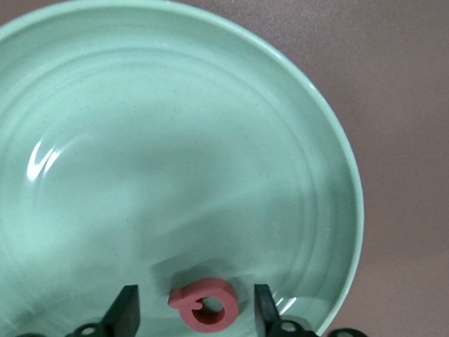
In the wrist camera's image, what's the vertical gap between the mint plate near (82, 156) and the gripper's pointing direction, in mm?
Up: 77 millimetres
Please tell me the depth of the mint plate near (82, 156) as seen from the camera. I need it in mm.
~144 millimetres
